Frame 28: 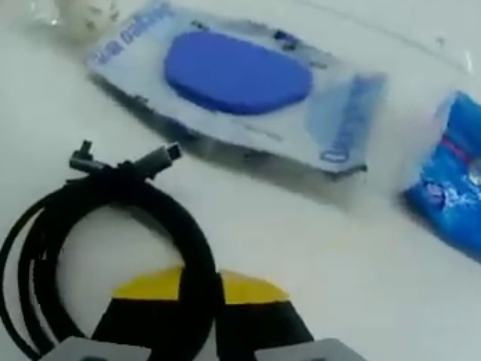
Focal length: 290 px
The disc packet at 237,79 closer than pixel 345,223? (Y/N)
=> N.
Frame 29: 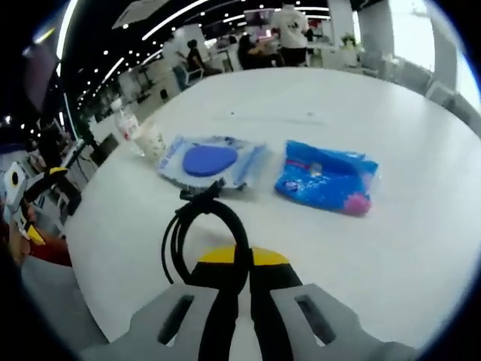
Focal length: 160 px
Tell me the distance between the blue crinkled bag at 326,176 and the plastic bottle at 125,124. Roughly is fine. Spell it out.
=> Forty-three centimetres.
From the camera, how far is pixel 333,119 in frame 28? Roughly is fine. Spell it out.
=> Sixteen centimetres.
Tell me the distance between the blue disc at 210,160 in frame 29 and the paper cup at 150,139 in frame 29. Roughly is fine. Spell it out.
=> Fifteen centimetres.
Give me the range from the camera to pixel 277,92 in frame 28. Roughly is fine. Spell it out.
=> Seventeen centimetres.
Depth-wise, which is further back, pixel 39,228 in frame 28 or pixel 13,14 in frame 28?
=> Pixel 13,14 in frame 28.
